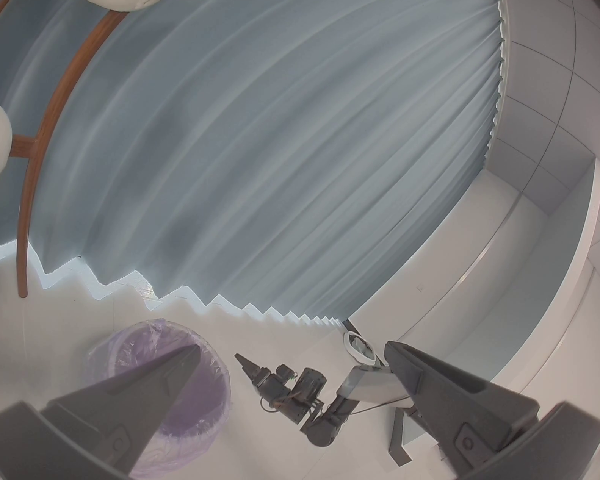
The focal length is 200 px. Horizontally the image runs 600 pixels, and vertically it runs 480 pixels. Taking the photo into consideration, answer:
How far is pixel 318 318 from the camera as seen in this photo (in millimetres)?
1695

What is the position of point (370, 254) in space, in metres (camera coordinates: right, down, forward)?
(0.500, 0.101, 1.350)

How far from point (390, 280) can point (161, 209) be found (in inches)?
88.01

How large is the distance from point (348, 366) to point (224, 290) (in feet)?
3.990

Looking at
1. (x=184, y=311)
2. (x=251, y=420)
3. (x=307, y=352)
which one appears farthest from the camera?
(x=307, y=352)

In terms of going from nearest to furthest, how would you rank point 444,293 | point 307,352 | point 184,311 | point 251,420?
point 251,420 → point 184,311 → point 307,352 → point 444,293

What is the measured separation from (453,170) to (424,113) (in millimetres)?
873

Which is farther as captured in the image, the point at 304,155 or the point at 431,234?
the point at 431,234

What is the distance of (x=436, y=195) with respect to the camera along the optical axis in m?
1.383

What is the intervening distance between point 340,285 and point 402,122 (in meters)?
1.089

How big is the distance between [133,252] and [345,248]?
98.7 centimetres

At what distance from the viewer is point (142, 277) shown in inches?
22.66

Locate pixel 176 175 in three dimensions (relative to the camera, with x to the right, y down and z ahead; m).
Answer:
(-0.295, -0.159, 0.411)

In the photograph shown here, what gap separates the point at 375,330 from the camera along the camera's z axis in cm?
202.1

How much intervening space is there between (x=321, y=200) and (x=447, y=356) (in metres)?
2.198

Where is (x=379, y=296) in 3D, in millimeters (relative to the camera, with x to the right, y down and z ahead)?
(910, 637, 2111)

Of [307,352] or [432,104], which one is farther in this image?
[307,352]

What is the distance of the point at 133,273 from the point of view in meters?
0.565

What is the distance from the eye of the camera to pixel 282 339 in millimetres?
1033

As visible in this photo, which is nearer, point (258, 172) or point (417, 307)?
point (258, 172)

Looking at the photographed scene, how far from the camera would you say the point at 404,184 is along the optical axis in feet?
3.350

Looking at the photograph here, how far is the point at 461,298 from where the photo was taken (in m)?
1.716

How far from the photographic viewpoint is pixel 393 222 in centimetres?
123.5
